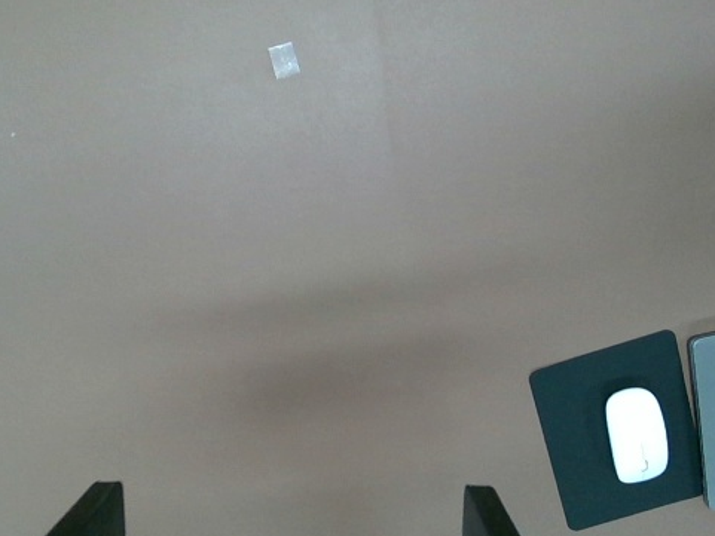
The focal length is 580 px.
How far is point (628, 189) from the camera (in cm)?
58.2
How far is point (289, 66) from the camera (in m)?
0.56
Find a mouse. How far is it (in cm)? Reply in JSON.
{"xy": [636, 434], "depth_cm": 62.0}
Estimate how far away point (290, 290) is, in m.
0.60
